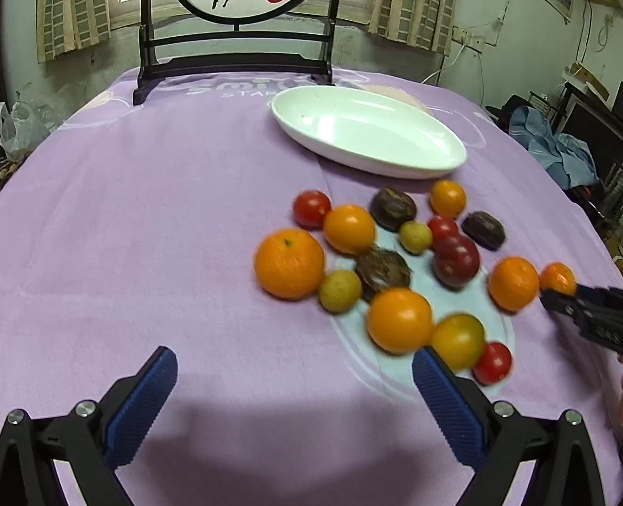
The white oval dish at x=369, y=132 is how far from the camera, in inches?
14in

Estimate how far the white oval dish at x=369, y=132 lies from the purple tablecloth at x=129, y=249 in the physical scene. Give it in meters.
0.32m

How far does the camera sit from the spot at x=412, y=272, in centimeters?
19cm

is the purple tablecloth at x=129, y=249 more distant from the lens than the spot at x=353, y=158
Nope

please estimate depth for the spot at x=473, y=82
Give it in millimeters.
1052mm

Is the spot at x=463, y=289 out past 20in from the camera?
Nope

